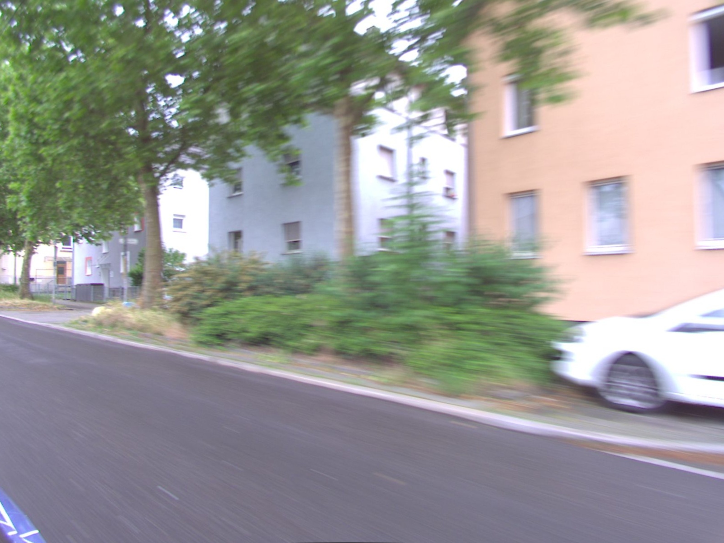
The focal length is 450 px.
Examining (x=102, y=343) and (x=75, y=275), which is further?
(x=75, y=275)

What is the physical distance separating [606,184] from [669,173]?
1265 millimetres

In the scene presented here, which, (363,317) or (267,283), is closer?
(363,317)

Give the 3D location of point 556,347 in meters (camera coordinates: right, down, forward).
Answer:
(2.56, 0.98, 6.02)

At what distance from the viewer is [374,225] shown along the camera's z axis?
51.8ft

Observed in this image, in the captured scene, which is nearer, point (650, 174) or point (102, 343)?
point (650, 174)

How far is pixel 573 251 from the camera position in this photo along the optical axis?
34.2 ft

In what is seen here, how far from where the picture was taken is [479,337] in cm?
567

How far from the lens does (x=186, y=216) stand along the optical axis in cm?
3274

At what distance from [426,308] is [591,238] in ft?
20.0

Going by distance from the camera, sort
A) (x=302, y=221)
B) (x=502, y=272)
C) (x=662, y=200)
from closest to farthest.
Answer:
1. (x=502, y=272)
2. (x=662, y=200)
3. (x=302, y=221)

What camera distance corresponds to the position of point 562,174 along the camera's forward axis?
10.6m

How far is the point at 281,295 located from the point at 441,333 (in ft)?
13.7

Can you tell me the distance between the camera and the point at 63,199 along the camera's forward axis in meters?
15.9

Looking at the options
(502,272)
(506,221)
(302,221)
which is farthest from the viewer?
(302,221)

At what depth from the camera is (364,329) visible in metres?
6.43

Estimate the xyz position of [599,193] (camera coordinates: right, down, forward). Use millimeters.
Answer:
(5415, -1719, 10434)

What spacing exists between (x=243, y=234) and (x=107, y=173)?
7321 mm

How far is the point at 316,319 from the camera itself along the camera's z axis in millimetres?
7147

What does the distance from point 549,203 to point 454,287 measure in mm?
5870

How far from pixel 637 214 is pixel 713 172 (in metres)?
1.48

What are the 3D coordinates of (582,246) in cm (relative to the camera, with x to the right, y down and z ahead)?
(497, -53, 1031)

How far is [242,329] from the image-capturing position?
790cm
